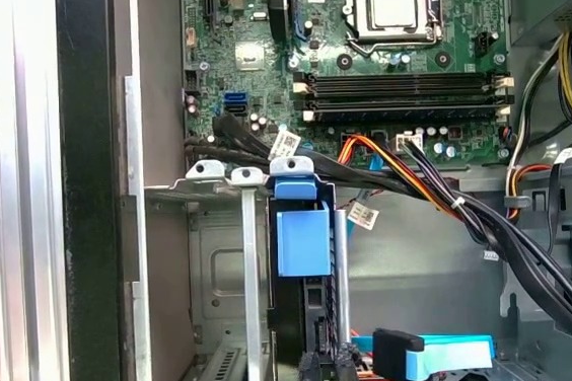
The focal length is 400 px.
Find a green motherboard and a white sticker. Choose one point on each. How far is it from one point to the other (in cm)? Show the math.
Green motherboard: at (233, 55), depth ≈ 29.8 cm
White sticker: at (361, 215), depth ≈ 26.3 cm
Difference across the image ≈ 14.9 cm
Depth difference = 29.8 - 26.3 = 3.5 cm
Distance = sqrt(difference across the image^2 + depth difference^2) = sqrt(14.9^2 + 3.5^2) = 15.3 cm
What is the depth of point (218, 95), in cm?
29.7
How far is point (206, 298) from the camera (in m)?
0.309
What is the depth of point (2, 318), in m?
0.312
